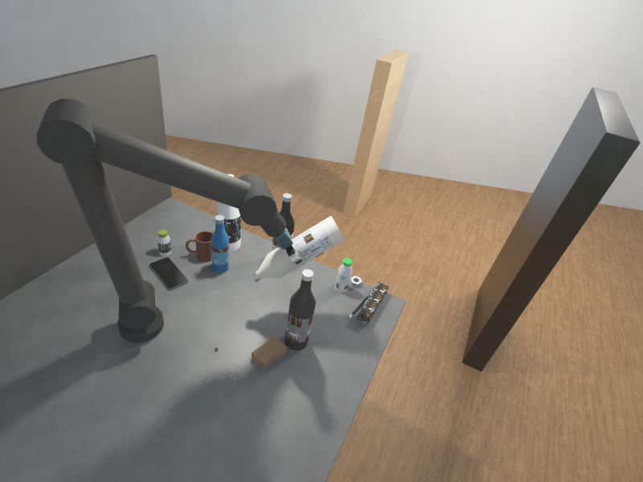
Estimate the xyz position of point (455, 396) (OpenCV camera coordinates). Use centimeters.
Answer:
(71.8, 83.4, 214.3)

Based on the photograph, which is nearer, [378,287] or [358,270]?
[378,287]

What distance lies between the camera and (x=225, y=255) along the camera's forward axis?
1.426 meters

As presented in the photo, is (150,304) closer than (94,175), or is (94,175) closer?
(94,175)

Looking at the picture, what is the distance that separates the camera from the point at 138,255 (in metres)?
1.475

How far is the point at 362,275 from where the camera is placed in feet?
9.125

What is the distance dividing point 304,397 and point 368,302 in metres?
0.417

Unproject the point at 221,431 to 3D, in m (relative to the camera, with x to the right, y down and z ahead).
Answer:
(-0.258, 0.492, 1.030)

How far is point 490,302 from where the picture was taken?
2.219 metres

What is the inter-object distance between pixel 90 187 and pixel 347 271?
841 mm

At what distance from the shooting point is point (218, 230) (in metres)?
1.360

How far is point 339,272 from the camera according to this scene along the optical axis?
1.435 m

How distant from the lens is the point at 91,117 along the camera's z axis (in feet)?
2.732

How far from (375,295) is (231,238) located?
1.923ft

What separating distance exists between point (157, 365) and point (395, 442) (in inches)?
50.00

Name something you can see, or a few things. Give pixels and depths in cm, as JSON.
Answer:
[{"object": "bottle", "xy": [344, 275], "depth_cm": 142.8}, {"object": "mug", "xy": [202, 247], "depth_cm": 145.5}, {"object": "phone", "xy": [169, 273], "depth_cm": 141.8}]

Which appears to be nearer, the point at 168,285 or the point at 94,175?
the point at 94,175

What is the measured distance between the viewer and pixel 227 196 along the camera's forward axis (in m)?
0.994
